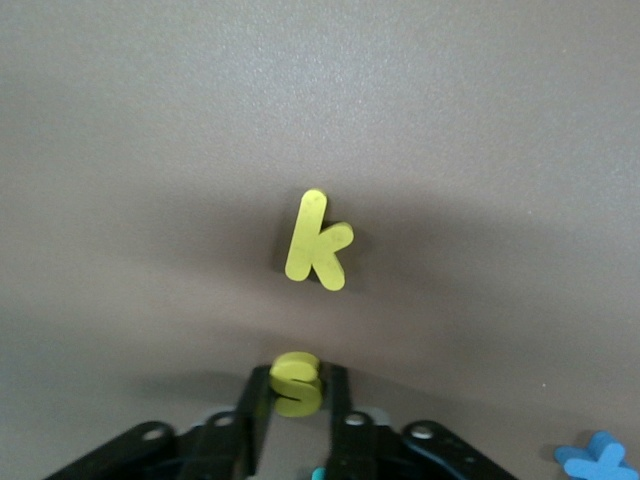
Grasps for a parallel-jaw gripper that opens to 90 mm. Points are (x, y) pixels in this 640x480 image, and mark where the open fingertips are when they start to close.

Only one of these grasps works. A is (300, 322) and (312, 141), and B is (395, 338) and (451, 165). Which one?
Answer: A

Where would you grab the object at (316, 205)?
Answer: [[263, 227], [381, 248]]

